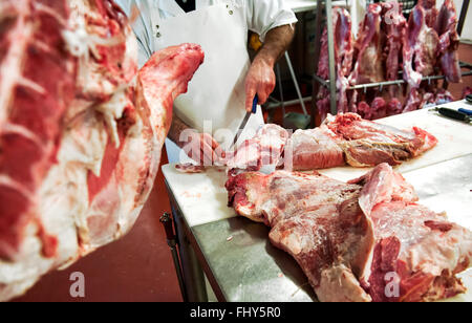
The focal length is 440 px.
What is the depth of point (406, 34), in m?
2.333
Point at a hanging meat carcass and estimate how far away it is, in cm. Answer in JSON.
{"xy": [339, 61], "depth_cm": 230.9}
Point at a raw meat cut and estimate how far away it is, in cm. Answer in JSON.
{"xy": [330, 145], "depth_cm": 141.2}
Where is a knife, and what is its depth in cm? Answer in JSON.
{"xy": [245, 120], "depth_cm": 161.4}
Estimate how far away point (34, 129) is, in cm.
72.2
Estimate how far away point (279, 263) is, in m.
1.083
